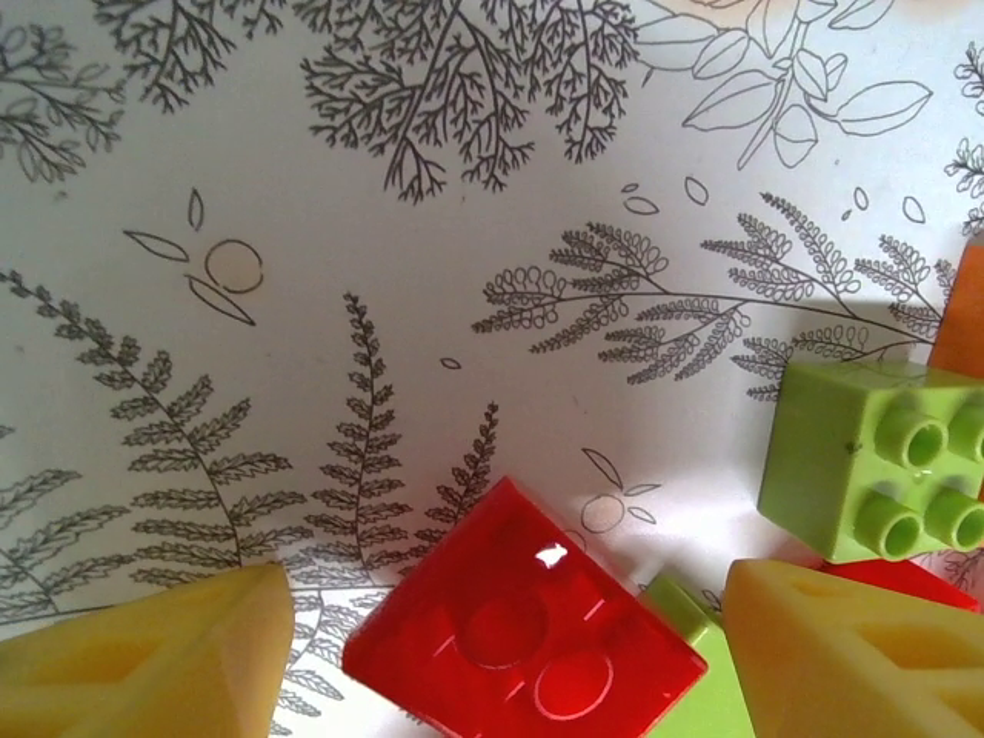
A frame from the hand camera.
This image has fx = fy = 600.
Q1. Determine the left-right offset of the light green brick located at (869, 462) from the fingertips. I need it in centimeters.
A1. Right: 6.0 centimeters.

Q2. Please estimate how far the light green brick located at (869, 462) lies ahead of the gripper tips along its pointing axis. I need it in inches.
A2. 0.5 inches.

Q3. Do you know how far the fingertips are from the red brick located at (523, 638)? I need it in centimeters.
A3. 1.2 centimeters.

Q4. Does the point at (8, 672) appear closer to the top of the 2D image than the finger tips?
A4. No.

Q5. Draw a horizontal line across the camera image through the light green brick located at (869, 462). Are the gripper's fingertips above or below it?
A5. Below.

